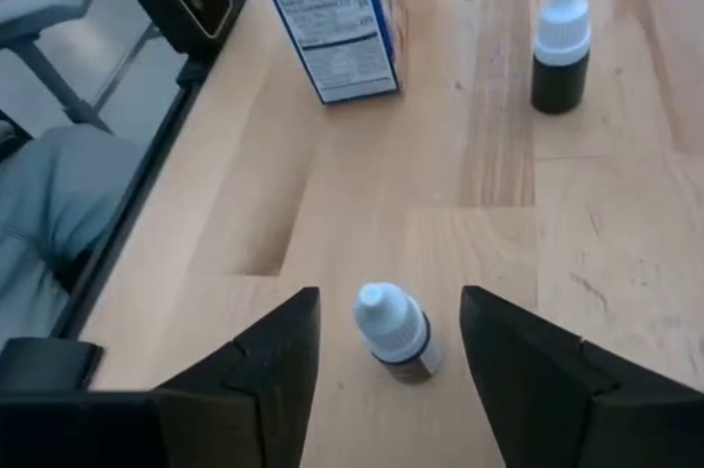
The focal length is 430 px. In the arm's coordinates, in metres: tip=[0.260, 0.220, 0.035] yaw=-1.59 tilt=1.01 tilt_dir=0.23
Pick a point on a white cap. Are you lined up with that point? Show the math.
White cap: pixel (395, 337)
Where the gripper would land if lowered straight down: (389, 304)
Error right in the picture ≈ -0.001 m
Error up in the picture ≈ -0.007 m
Picture right, in the arm's axes = (cos(yaw), sin(yaw)) = (cos(-1.59), sin(-1.59)) = (-0.019, -1.000)
Picture up, in the arm's axes = (-sin(yaw), cos(yaw)) = (1.000, -0.019)
Move = error right * picture right + error up * picture up = -0.001 * (-0.019, -1.000) + (-0.007) * (1.000, -0.019) = (-0.007, 0.001) m
Goal = tip + move = (0.260, 0.220) + (-0.007, 0.001) = (0.253, 0.221) m
Length of the move = sqrt((-0.007)^2 + 0.001^2) = 0.007 m
Lined up (within 0.02 m)? 0.007 < 0.02, so yes
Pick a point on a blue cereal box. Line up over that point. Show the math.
Blue cereal box: pixel (333, 36)
Where the gripper would land if lowered straight down: (389, 304)
Error right in the picture ≈ -0.015 m
Error up in the picture ≈ 0.120 m
Picture right, in the arm's axes = (cos(yaw), sin(yaw)) = (cos(-1.59), sin(-1.59)) = (-0.019, -1.000)
Picture up, in the arm's axes = (-sin(yaw), cos(yaw)) = (1.000, -0.019)
Move = error right * picture right + error up * picture up = -0.015 * (-0.019, -1.000) + 0.120 * (1.000, -0.019) = (0.120, 0.013) m
Goal = tip + move = (0.260, 0.220) + (0.120, 0.013) = (0.380, 0.233) m
Length of the move = sqrt(0.120^2 + 0.013^2) = 0.121 m
Lined up to begin with (within 0.02 m)? 0.121 >= 0.02, so no
